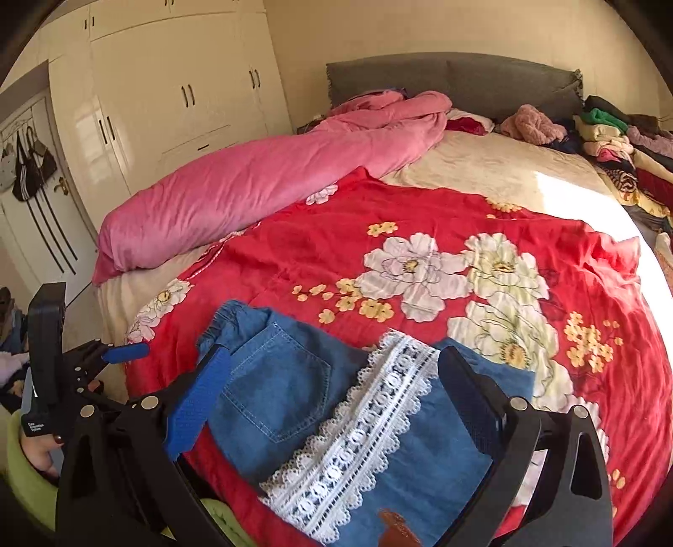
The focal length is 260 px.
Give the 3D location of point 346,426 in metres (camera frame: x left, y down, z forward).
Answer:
(-0.011, 0.129, 0.195)

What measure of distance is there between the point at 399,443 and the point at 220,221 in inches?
22.15

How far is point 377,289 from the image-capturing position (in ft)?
1.15

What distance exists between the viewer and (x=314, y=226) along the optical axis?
0.47m

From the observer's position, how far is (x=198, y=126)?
1.82 metres

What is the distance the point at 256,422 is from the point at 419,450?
0.15 metres

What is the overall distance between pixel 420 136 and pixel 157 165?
2.03 metres

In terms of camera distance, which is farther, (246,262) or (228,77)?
(228,77)

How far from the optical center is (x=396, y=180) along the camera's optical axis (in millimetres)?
708

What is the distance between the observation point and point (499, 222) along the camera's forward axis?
1.258ft

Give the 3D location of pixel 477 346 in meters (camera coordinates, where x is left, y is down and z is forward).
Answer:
(-0.161, 0.079, 0.251)

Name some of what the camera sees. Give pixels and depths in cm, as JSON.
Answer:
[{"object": "grey headboard", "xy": [454, 80], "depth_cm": 132.7}]

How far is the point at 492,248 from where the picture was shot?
36.2cm

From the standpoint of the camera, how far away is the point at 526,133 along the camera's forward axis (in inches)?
40.36

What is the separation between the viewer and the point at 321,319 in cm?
33.1

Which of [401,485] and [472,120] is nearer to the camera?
[401,485]

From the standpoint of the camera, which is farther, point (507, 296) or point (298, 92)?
point (298, 92)

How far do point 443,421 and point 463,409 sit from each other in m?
0.13
